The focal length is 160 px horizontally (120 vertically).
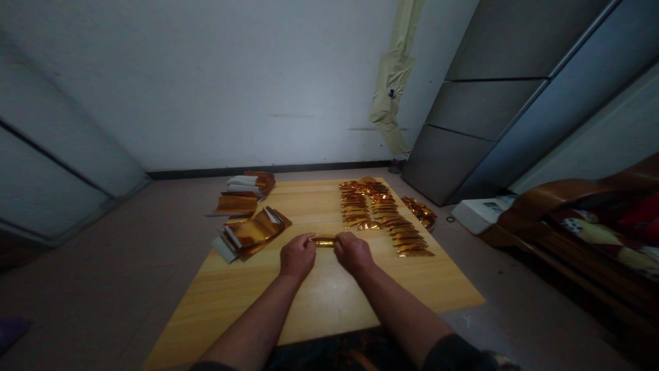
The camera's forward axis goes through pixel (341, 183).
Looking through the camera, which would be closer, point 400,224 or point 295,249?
point 295,249

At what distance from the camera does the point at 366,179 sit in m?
0.743

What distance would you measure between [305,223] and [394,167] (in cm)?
161.8

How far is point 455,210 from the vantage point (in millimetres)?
1217

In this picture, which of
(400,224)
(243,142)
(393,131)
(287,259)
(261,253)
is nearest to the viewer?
(287,259)

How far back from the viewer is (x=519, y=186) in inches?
55.86

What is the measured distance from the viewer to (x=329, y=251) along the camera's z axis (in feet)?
1.382

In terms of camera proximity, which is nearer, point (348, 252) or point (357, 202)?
point (348, 252)

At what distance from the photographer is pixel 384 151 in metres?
1.827

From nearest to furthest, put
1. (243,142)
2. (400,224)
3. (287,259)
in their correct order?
(287,259) < (400,224) < (243,142)

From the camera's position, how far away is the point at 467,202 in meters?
1.164

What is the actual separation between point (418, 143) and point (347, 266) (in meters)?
1.405

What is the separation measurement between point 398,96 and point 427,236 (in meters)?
1.520

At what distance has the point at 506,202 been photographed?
114.1 centimetres

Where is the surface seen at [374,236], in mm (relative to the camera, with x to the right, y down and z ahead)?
(94, 203, 464)

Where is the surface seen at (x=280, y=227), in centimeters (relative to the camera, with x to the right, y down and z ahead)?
(-17.7, 16.6, 46.4)

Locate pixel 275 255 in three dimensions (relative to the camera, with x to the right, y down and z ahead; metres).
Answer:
(-0.169, 0.243, 0.410)

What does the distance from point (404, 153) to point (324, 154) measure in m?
0.957

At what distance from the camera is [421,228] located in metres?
0.501

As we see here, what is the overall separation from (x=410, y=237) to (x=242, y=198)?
0.561 meters

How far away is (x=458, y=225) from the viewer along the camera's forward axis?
1194mm

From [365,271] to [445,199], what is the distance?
1221 millimetres
